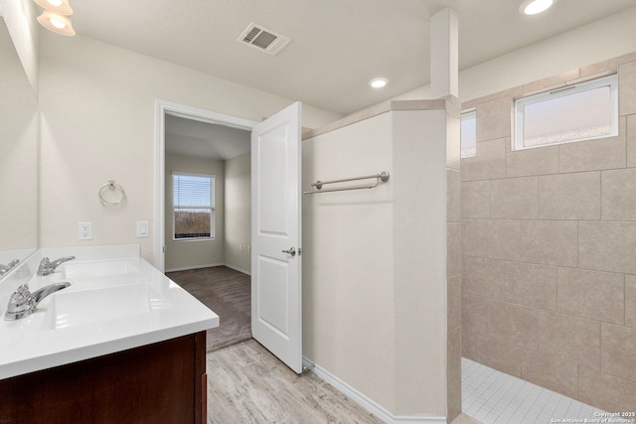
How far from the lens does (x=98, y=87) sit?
2021 mm

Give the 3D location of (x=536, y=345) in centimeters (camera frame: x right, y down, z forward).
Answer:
(155, 95, 201)

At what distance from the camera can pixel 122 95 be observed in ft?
6.92

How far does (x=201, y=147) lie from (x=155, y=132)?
3547mm

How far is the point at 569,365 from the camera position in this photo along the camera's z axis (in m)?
1.86

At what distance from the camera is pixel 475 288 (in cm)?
233

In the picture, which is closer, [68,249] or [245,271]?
[68,249]

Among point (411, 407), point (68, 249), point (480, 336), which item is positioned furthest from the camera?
point (480, 336)

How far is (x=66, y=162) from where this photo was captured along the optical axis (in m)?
1.91

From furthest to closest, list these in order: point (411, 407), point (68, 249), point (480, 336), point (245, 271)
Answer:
point (245, 271), point (480, 336), point (68, 249), point (411, 407)

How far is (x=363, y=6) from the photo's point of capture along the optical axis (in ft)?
5.62

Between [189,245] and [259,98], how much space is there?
423cm

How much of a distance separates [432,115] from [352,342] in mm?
1486

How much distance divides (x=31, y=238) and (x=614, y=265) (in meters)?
3.38

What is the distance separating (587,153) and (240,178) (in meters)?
5.20

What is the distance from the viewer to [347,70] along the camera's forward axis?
249cm

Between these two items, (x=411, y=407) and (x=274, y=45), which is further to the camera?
(x=274, y=45)

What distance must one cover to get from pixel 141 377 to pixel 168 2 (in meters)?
1.97

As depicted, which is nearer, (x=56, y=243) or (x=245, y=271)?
(x=56, y=243)

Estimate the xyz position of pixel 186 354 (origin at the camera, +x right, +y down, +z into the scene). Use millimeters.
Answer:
(-404, 439, 867)

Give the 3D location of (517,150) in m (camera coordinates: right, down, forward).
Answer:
(1.48, -0.46, 2.11)

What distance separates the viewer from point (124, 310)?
120 cm

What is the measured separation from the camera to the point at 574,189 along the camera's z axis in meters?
1.85
